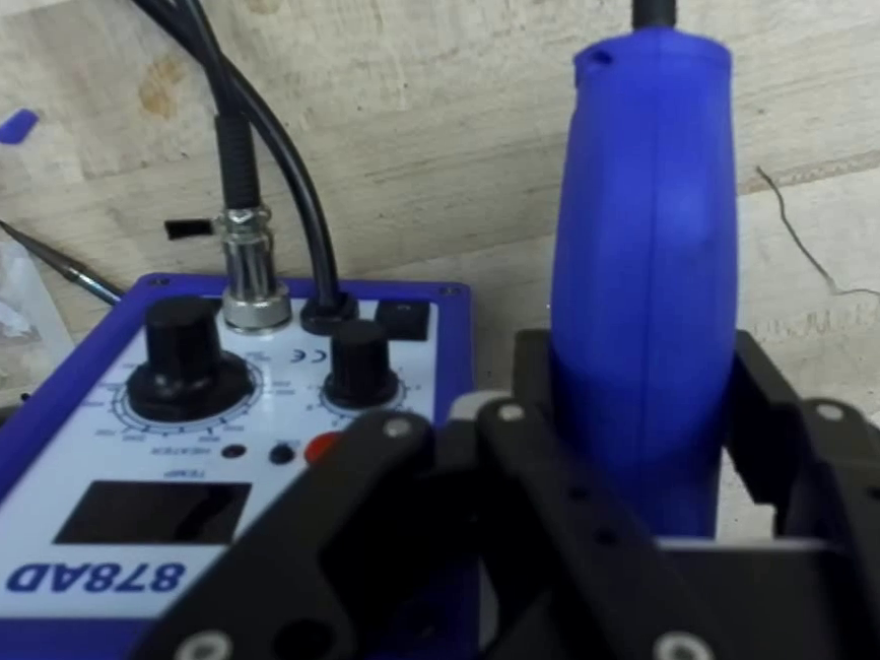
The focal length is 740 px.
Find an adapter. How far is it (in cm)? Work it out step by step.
Location: (251, 274)
Edge pixels: (245, 209), (259, 331)
Size in the image = √((259 − 245)² + (331 − 209)²) = 123 px
Physical size ≈ 3.3 cm
Depth = focal length × physical size / size in the image = 740 × 3.3 / 123 = 19.9 cm
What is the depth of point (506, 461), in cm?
11.1
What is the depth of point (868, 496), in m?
0.10
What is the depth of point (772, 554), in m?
0.10
